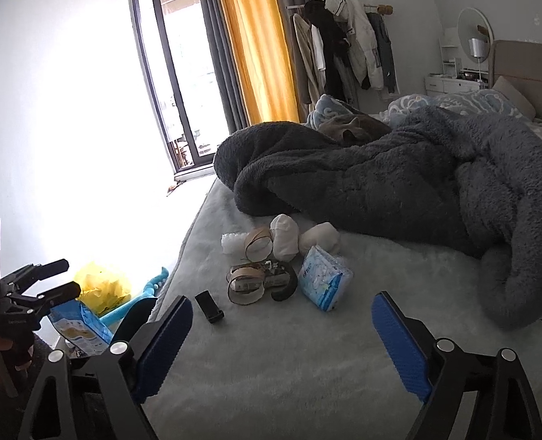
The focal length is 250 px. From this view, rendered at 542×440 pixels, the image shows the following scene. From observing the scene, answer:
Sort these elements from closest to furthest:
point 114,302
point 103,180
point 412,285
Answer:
point 412,285, point 114,302, point 103,180

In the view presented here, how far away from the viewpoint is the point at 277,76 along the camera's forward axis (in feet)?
5.98

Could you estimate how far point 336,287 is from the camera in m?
0.26

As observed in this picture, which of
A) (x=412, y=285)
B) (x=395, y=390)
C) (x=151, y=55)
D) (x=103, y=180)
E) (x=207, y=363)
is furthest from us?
(x=151, y=55)

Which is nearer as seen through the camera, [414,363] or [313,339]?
[414,363]

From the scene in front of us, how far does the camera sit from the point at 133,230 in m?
1.61

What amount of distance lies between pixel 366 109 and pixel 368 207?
205.7cm

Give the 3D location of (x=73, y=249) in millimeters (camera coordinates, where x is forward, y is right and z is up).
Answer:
(998, -1038, -144)

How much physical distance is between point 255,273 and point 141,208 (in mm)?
1775

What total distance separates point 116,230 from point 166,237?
364 millimetres

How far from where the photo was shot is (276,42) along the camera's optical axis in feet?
5.45

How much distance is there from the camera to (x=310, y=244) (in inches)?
13.51

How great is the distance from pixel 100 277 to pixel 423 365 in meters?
1.27

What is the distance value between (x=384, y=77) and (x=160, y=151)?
7.099 ft

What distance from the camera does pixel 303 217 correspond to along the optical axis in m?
0.50

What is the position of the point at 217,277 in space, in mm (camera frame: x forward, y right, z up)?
(366, -81, -87)

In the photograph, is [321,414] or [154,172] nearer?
[321,414]

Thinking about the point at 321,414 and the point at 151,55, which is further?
the point at 151,55

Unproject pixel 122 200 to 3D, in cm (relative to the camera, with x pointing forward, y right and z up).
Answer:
(153.4, -104.3, 14.2)

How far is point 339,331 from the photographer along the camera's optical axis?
247 millimetres

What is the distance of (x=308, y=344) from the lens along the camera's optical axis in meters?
0.24

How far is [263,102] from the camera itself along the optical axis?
1.91m

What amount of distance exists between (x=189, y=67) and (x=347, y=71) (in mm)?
1490
